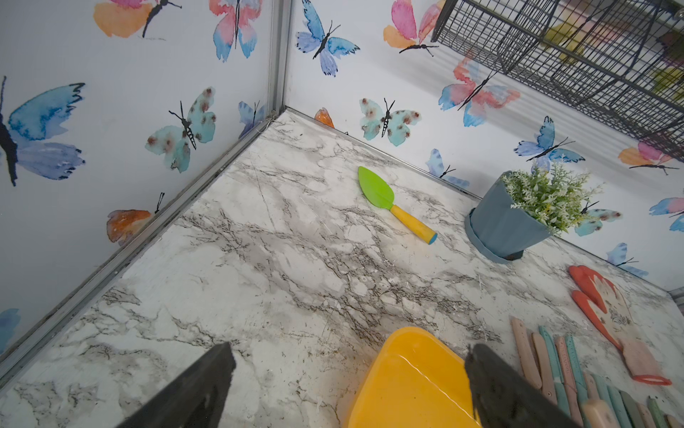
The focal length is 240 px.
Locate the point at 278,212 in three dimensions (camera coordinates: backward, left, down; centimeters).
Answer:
(-40.9, 11.4, -0.9)

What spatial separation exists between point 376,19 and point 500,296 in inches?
21.52

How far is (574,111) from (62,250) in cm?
84.1

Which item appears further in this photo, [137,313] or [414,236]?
[414,236]

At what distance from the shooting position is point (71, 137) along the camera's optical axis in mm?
249

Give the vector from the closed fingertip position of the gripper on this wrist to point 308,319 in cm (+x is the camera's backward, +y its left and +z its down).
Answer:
(-23.0, 5.0, 7.8)

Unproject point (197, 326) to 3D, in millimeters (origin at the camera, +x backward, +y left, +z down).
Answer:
(-284, 176, 121)

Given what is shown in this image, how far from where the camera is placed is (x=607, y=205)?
561 mm

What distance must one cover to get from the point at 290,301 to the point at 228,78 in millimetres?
388

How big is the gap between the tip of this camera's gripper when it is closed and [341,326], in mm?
252

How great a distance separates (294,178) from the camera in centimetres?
46.5

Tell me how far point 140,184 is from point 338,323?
343 mm

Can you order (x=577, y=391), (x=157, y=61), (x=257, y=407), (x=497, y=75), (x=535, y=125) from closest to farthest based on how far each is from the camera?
(x=257, y=407) → (x=157, y=61) → (x=577, y=391) → (x=497, y=75) → (x=535, y=125)

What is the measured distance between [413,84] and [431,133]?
0.12 metres

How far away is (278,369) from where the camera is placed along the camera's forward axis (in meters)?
0.28

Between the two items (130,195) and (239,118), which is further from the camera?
(239,118)

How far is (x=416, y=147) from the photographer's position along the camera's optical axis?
1.993 ft

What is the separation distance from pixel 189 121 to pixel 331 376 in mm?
420

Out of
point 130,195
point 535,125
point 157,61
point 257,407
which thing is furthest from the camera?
point 535,125

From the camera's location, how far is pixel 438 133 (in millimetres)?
572

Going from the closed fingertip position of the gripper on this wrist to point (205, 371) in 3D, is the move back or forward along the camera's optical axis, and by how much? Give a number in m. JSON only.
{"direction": "back", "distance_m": 0.017}

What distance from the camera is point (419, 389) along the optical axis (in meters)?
0.31

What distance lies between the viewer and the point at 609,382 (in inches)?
16.09

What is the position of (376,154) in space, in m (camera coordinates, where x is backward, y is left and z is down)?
(-0.589, -0.077, -0.145)

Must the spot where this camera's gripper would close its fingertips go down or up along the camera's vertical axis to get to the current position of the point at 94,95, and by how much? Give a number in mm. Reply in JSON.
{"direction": "up", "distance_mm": 172}

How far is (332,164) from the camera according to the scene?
0.52 m

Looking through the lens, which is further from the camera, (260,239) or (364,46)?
(364,46)
